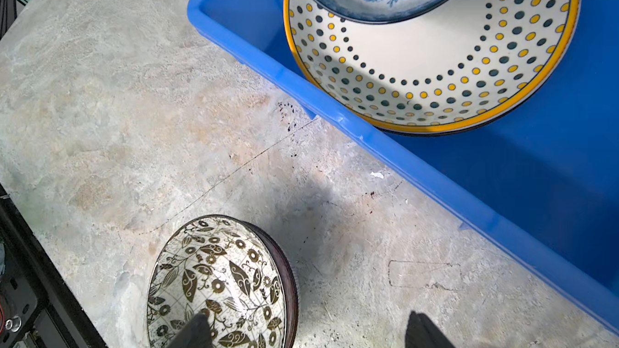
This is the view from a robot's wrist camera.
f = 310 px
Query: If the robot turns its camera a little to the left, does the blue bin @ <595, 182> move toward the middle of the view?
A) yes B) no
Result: B
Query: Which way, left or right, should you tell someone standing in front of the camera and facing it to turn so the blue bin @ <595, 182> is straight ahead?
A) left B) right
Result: A
